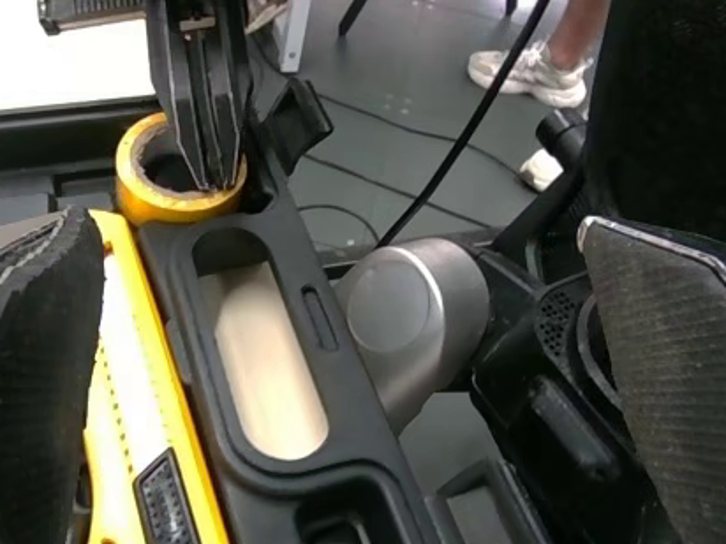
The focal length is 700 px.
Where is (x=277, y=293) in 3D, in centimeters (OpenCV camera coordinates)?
(-3.2, 0.8, 25.6)

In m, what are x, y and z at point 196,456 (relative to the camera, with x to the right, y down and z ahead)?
(-0.051, 0.056, 0.205)

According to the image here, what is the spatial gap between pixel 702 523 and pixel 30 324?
75 millimetres

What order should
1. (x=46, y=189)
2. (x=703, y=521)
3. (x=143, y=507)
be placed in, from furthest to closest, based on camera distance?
(x=46, y=189)
(x=143, y=507)
(x=703, y=521)

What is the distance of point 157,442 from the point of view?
8.05 inches

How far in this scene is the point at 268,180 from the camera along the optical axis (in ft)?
0.90

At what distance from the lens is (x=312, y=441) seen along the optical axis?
22.1 centimetres

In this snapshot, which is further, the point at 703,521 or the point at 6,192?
the point at 6,192

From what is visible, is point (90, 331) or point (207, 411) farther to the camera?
point (207, 411)

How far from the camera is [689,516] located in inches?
3.19

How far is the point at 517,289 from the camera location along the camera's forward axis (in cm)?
45.0

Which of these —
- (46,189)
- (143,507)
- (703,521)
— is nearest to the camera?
(703,521)

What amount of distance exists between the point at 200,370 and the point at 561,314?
0.735ft

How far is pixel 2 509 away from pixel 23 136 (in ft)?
0.78

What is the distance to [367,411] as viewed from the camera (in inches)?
9.06

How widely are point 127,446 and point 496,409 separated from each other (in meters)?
0.27

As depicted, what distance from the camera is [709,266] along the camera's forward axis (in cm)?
7.9

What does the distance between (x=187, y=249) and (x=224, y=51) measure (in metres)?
0.07

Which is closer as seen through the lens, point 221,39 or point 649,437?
point 649,437

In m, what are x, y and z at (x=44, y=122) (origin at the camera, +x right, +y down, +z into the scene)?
(-0.126, -0.059, 0.265)

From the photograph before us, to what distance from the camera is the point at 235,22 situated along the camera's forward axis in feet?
0.83

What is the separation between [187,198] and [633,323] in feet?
0.64

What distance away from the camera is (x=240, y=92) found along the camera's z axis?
24.9cm
